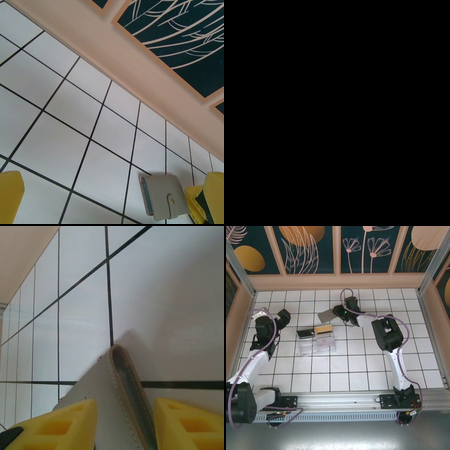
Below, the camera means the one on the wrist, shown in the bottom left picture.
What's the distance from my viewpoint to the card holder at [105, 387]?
11.3 centimetres.

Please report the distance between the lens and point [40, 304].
28.1 centimetres.

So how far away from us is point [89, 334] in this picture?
16.4 centimetres.

